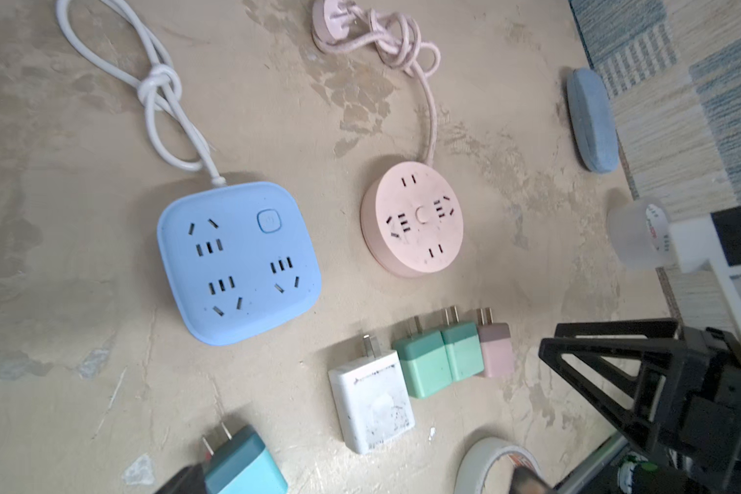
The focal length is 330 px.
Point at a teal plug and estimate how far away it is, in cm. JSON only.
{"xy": [459, 333], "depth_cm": 30.2}
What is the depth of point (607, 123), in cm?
49.1
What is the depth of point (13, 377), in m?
0.187
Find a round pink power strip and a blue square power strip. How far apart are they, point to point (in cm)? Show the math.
Round pink power strip: at (410, 209), depth ≈ 30.1 cm
Blue square power strip: at (234, 239), depth ≈ 22.6 cm
Gap across the image ≈ 13.6 cm
Depth gap = 30.1 - 22.6 = 7.5 cm
Straight-line distance = sqrt(gap across the image^2 + depth gap^2) = sqrt(13.6^2 + 7.5^2) = 15.5 cm
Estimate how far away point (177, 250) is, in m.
0.209
